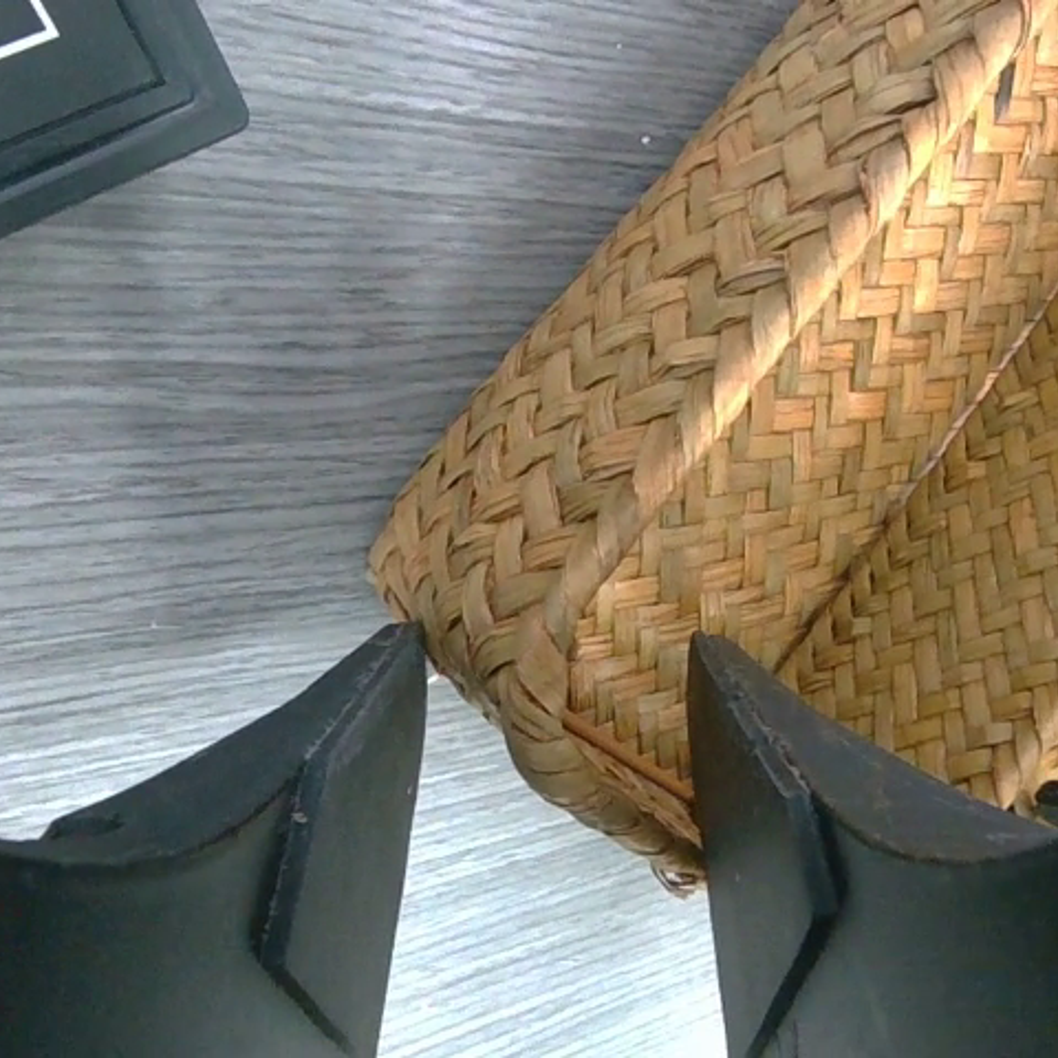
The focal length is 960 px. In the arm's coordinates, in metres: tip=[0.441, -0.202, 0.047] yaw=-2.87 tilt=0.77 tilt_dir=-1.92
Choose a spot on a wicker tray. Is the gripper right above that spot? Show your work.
Wicker tray: at (992, 408)
Going straight down, the gripper lands at: (475, 596)
Gap right in the picture ≈ 0.108 m
Gap up in the picture ≈ 0.029 m
Picture right, in the arm's axes = (cos(yaw), sin(yaw)) = (cos(-2.87), sin(-2.87)) = (-0.963, -0.268)
Picture up, in the arm's axes = (-sin(yaw), cos(yaw)) = (0.268, -0.963)
Move = gap right · picture right + gap up · picture up = 0.108 · (-0.963, -0.268) + 0.029 · (0.268, -0.963) = (-0.096, -0.057) m
Goal = tip + move = (0.441, -0.202) + (-0.096, -0.057) = (0.345, -0.259) m
Length of the move = √((-0.096)² + (-0.057)²) = 0.112 m
Lined up (within 0.02 m)? 0.112 ≥ 0.02, so no
